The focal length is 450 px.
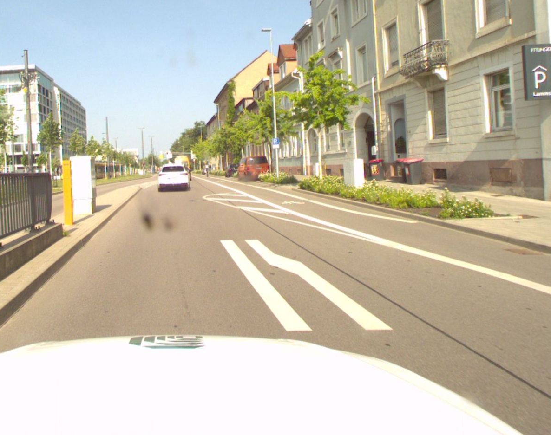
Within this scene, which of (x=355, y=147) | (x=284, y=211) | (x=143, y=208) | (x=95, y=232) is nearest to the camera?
(x=95, y=232)

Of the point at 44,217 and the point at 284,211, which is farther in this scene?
the point at 284,211

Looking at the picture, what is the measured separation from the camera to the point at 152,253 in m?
7.98

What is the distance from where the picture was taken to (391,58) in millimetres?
23631

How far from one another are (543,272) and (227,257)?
14.5 feet

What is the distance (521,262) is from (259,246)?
4.03m

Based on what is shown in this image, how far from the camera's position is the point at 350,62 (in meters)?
28.1

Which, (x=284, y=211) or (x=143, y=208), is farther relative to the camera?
(x=143, y=208)

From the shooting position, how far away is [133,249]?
8131 mm

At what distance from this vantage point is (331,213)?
47.5 feet

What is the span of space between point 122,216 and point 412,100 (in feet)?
47.8

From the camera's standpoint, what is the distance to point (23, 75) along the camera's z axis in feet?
86.1

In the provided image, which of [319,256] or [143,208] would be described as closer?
[319,256]

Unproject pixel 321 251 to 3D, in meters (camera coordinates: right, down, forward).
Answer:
(0.70, 0.58, 8.65)

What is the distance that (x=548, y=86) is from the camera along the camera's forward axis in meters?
14.2

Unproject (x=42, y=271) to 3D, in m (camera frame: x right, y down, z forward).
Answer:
(-3.18, 0.76, 5.69)

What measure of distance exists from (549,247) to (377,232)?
293 cm

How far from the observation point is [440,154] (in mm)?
20509

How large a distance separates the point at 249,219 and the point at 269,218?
581 mm

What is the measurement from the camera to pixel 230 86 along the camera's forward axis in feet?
238

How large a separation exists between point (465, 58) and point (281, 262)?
14.0 metres

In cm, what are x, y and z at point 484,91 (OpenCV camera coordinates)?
(689, -438, 1756)

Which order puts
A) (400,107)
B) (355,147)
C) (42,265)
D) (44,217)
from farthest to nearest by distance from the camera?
(355,147)
(400,107)
(44,217)
(42,265)
